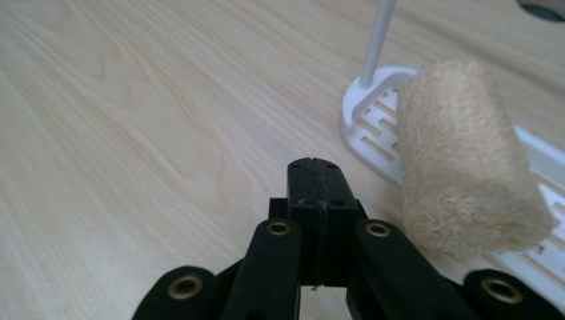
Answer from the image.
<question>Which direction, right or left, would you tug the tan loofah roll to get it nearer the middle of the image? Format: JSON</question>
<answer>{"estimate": "left"}</answer>
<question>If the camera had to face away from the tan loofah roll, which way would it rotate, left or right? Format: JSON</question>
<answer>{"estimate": "left"}</answer>
